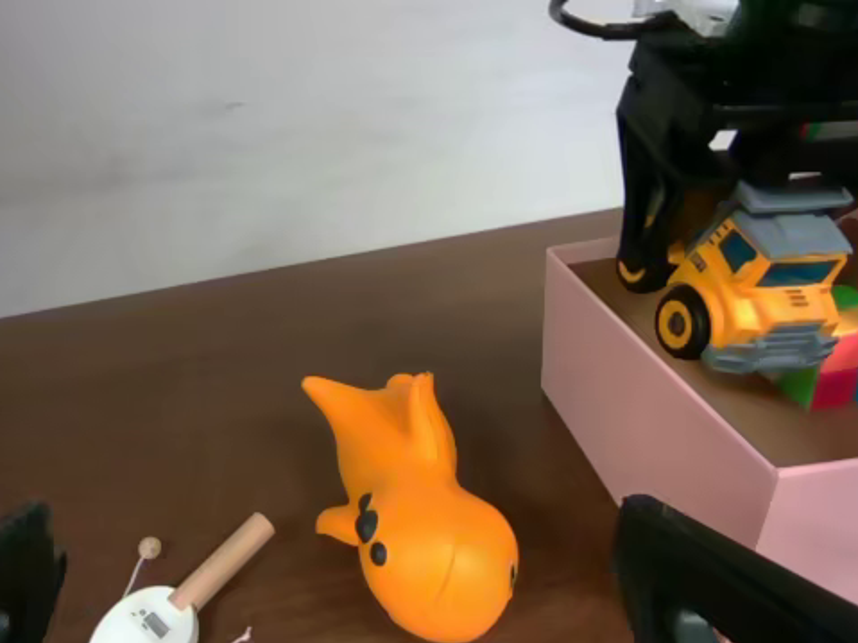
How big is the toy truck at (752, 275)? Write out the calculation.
Actual size: about 7.4 cm
Endpoints: (746, 371), (759, 191)
Size in pixels = sqrt((759 - 746)^2 + (371 - 191)^2) = 180 px
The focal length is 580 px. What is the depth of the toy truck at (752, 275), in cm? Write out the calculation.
Depth = focal length * actual size / size in pixels = 580 * 7.4 / 180 = 23.8 cm
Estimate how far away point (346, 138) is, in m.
0.577
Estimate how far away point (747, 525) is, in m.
0.195
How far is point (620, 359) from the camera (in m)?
0.268
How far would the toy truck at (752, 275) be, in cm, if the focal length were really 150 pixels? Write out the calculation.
Depth = focal length * actual size / size in pixels = 150 * 7.4 / 180 = 6.2 cm
